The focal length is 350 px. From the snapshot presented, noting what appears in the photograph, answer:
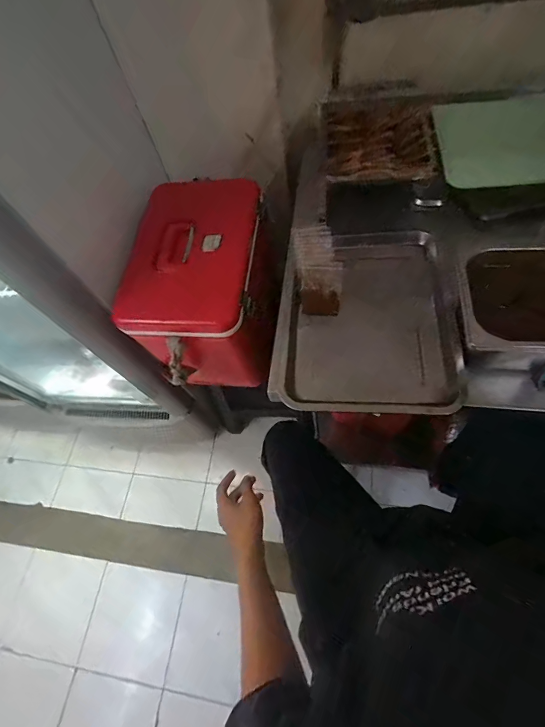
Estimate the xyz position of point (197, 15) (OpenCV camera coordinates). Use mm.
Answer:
(-137, -639, 651)

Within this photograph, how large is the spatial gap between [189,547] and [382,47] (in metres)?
1.453

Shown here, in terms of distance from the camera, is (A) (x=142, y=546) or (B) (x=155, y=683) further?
(A) (x=142, y=546)

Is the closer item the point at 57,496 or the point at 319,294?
the point at 319,294

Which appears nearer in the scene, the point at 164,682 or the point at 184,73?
the point at 184,73

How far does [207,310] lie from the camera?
2.293ft

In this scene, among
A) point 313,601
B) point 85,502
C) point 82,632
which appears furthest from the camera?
point 85,502

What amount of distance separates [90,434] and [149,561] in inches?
22.89

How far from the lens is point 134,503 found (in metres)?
1.325

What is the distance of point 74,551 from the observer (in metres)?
1.276

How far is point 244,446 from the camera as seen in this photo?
1327mm

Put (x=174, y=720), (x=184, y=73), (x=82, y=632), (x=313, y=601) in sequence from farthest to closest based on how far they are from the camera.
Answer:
(x=82, y=632) → (x=174, y=720) → (x=184, y=73) → (x=313, y=601)

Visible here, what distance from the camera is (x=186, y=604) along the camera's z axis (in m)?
1.165

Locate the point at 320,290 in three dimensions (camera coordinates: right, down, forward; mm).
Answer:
(81, -123, 602)

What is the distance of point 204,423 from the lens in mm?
1187

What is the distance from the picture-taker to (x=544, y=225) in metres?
0.619

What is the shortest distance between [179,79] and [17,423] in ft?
4.907

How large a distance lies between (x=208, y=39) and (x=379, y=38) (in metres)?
0.324

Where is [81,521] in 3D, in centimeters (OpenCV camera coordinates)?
(-71.4, 58.8, 132.3)

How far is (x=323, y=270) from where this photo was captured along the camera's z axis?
62.3 centimetres

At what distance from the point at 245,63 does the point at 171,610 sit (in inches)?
58.84

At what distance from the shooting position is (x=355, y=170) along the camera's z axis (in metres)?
0.633

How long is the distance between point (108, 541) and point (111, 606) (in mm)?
200
